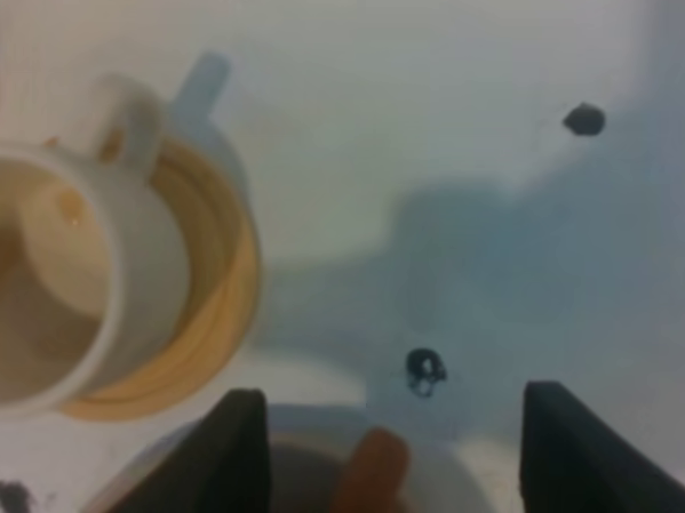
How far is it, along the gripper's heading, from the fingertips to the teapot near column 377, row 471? approximately 2.9 centimetres
